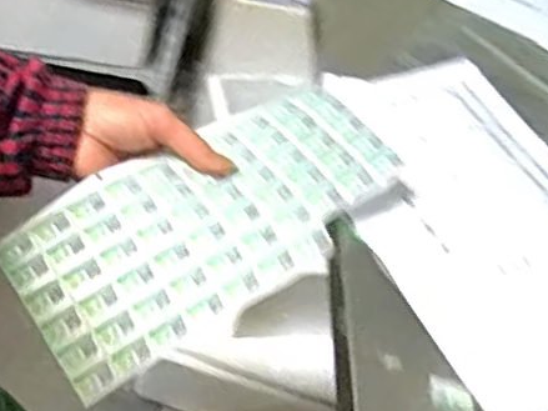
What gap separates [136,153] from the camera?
49.7 centimetres

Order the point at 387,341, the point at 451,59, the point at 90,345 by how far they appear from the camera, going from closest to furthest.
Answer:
the point at 90,345 → the point at 387,341 → the point at 451,59

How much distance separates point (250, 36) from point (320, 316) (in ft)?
1.937

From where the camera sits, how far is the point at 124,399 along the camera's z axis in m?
1.401

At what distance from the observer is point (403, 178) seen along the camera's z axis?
0.583 meters

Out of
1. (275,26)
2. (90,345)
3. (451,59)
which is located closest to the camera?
(90,345)

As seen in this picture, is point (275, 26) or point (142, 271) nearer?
point (142, 271)

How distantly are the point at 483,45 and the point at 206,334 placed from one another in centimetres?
67.1

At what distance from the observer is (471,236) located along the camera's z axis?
0.568 metres

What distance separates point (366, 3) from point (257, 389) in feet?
2.250

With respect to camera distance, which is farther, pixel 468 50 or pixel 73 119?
pixel 468 50

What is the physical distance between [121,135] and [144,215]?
0.192 feet

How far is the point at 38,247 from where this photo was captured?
45.1 centimetres

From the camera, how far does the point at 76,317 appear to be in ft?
1.452

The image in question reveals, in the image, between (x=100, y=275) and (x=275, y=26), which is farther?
(x=275, y=26)

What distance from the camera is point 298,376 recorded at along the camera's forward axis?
46.27 inches

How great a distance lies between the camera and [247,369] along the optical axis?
3.922 feet

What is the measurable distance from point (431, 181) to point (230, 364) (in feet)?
2.276

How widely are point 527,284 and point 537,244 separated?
0.038 m

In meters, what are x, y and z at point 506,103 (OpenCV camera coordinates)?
(0.194, -0.087, 0.680)

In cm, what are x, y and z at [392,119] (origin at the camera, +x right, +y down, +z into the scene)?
(9.4, -7.0, 63.1)

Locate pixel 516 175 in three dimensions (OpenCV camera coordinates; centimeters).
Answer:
(18.6, -2.2, 62.1)

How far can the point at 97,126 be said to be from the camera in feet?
1.580
